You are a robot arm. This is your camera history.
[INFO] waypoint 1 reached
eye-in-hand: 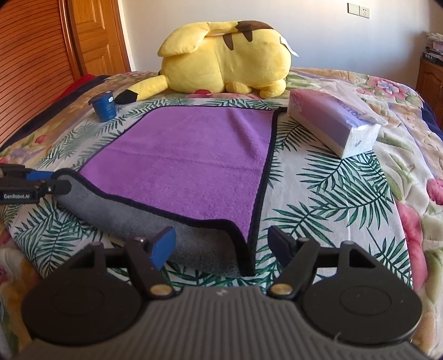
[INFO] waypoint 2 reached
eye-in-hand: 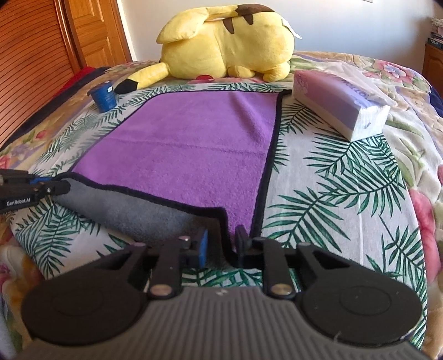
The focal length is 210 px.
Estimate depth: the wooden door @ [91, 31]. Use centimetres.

~99.1 centimetres

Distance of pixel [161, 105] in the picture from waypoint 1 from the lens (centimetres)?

~45.9 centimetres

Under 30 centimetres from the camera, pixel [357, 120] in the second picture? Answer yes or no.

yes

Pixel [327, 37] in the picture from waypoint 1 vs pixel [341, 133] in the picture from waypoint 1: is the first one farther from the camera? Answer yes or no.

yes

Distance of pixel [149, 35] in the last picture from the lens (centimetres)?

~134.2 centimetres

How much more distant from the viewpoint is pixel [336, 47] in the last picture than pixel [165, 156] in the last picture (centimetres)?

~78.4 centimetres

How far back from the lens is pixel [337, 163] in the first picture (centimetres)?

~25.5 centimetres

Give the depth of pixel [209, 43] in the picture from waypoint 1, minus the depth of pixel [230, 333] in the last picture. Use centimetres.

42.8 centimetres

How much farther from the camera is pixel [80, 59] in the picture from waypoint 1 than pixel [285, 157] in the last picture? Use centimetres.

40.7 centimetres

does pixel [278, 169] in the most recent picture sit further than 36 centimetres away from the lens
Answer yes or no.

no

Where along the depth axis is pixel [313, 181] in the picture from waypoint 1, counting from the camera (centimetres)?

~23.3 centimetres

